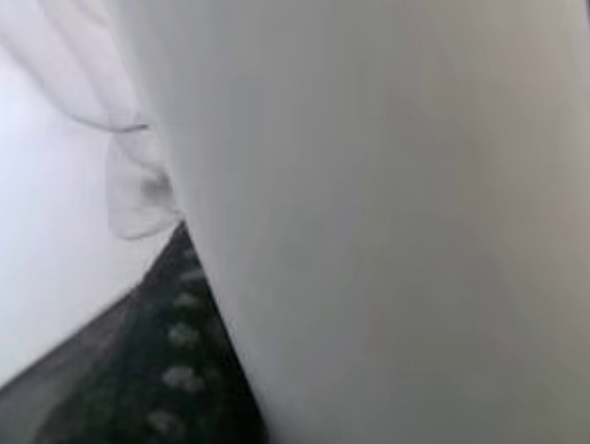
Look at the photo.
Query: From the camera's point of view, is the point at (366, 95) more than 71 mm away? True or false?
Result: False
Query: what is distance of the spot at pixel (263, 308) to the camera
I need it in mm.
Result: 64 mm
Query: Say how far the spot at pixel (263, 308) is from the spot at pixel (428, 400). I need it in mm.
Result: 14 mm
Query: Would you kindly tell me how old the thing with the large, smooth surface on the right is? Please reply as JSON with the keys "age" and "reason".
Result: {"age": null, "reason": "I can't tell its age from the photo."}
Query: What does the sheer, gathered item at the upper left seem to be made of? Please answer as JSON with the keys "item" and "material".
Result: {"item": "sheer, gathered item at the upper left", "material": "seems to be thin, translucent fabric or a similar film"}
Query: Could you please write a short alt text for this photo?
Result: A blurry close-up of a smooth, pale grey surface, with a gathered sheer white item and a dark, light-spotted area to its left.
